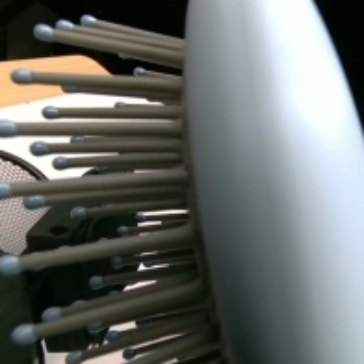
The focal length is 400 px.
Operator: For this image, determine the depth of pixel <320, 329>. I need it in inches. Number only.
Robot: 2.2
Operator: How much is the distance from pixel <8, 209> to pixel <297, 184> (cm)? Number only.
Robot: 27.0
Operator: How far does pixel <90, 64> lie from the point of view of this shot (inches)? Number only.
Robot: 25.1
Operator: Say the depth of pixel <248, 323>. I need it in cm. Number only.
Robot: 6.1
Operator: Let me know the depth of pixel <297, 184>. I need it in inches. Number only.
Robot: 2.2
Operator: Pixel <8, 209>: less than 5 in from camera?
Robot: no
